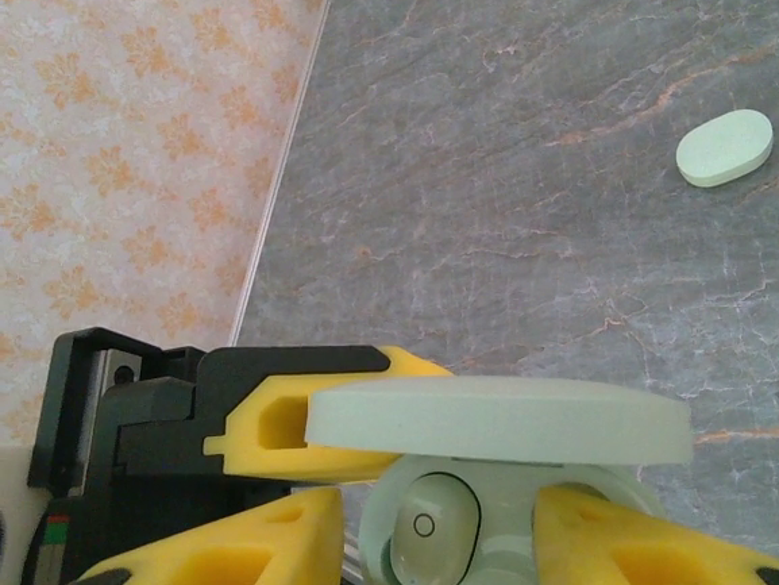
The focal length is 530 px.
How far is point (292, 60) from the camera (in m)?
0.753
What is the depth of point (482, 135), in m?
0.501
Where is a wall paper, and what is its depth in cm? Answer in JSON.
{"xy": [122, 129], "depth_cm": 59.2}
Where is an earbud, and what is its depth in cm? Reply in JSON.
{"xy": [430, 541], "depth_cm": 9.5}
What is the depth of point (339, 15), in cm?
66.7
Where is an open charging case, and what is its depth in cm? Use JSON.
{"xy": [500, 423], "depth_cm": 6.5}
